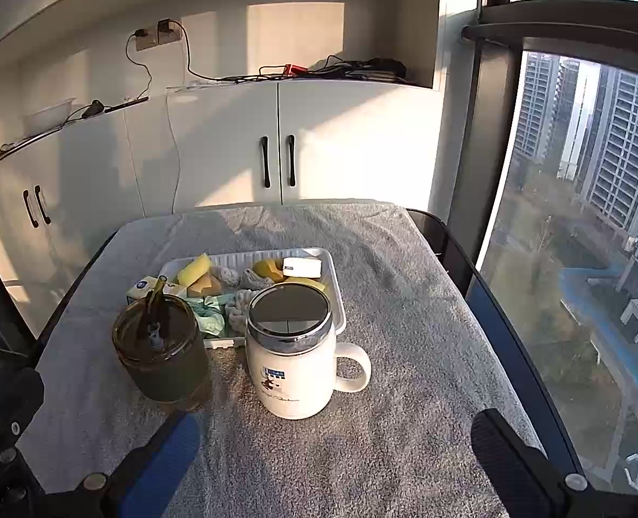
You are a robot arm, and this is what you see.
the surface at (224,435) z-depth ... 297 mm
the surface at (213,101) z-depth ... 686 mm
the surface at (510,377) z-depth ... 355 mm
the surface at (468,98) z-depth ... 684 mm
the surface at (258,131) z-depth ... 740 mm
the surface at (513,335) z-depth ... 419 mm
